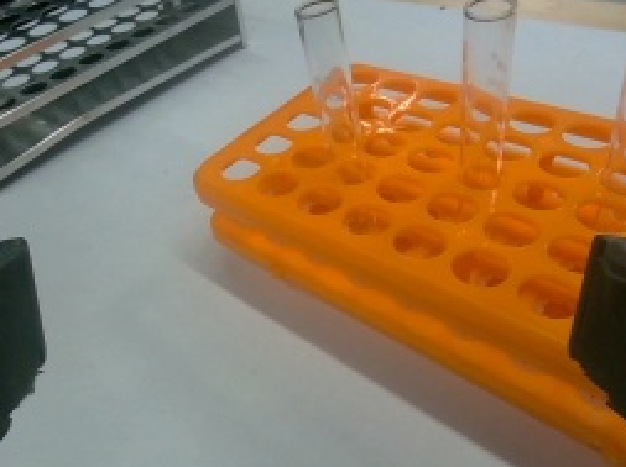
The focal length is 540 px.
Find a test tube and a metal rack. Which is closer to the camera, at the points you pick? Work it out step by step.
Test tube: pixel (491, 18), depth ~ 15.7 cm
Metal rack: pixel (6, 80), depth ~ 34.1 cm
Comparison: 15.7 < 34.1
Closer: test tube
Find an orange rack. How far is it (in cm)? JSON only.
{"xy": [446, 260], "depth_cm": 18.0}
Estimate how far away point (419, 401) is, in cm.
19.9
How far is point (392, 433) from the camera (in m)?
0.191
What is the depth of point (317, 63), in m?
0.188
